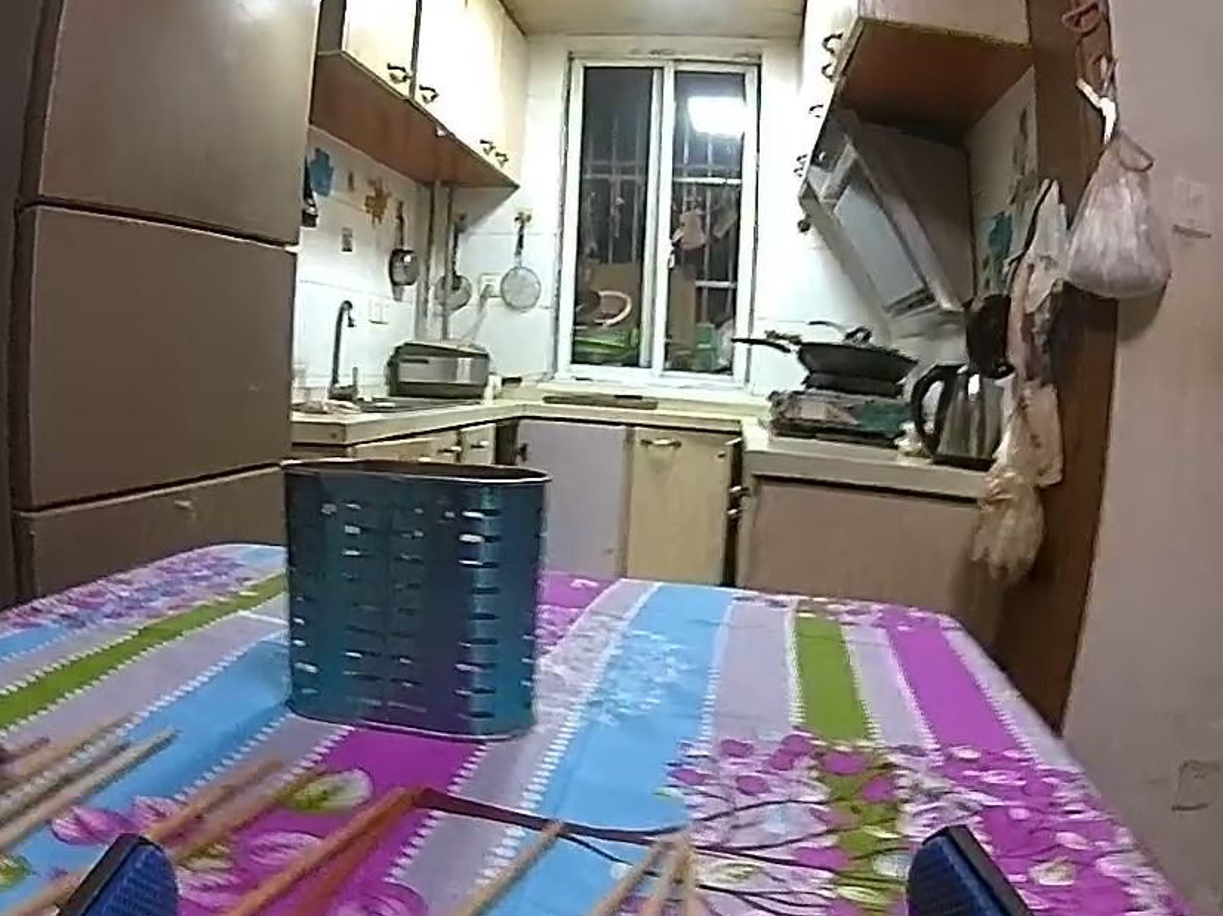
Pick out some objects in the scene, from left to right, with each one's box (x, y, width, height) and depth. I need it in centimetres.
blue metal utensil holder: [284, 460, 264, 278], 47.1 cm
range hood: [801, 111, 173, 229], 201.0 cm
white plastic bag: [1065, 130, 106, 169], 111.8 cm

